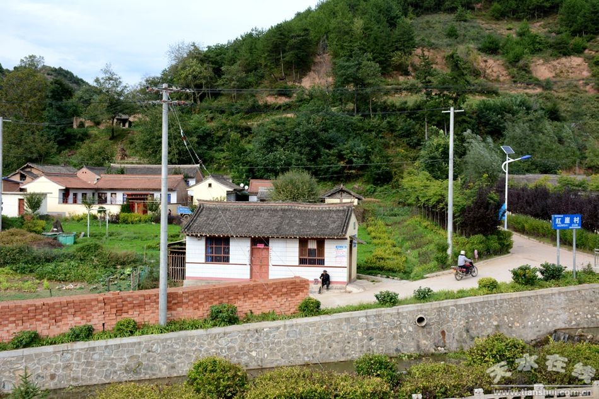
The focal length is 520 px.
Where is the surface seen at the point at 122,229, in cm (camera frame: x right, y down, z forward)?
(-1153, 193, 3359)

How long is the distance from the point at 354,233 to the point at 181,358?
379 inches

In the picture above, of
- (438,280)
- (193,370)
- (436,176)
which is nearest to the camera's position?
(193,370)

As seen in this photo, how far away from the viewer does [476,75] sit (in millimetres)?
79000

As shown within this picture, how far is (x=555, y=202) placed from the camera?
31625mm

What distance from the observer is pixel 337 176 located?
4928cm

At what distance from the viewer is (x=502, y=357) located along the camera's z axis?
12.6 m

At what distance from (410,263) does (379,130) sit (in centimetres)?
3319

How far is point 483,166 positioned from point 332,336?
3014 cm

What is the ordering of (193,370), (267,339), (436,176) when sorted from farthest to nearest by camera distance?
(436,176), (267,339), (193,370)

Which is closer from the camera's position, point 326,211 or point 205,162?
point 326,211

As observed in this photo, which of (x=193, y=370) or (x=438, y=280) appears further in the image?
(x=438, y=280)

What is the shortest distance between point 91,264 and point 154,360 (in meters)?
10.7

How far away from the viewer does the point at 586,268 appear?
19.3 m

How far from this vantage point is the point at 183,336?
14398 mm

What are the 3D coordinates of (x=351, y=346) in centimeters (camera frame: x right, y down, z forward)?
(155, 436, 1530)

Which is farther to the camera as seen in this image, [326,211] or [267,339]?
[326,211]

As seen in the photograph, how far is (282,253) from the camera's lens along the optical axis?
20469 mm

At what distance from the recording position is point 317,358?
15.1 meters

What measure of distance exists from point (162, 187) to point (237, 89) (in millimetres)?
55748

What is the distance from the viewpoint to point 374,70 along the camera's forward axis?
6084 centimetres

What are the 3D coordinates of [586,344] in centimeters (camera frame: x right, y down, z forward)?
(756, 382, 1356)

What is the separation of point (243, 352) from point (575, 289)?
11.3 meters
